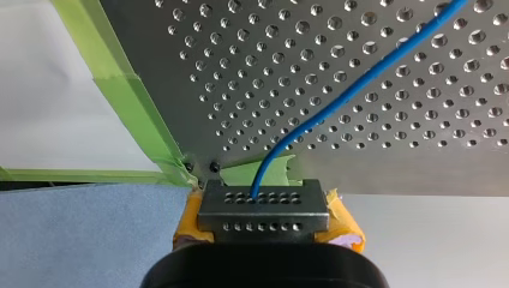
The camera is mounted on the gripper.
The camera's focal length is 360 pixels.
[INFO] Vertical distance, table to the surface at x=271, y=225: 0.17 meters
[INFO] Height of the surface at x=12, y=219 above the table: 0.04 meters
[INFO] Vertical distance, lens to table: 0.22 meters
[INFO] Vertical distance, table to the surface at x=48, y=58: 0.00 meters
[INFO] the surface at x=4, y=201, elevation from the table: 0.03 meters
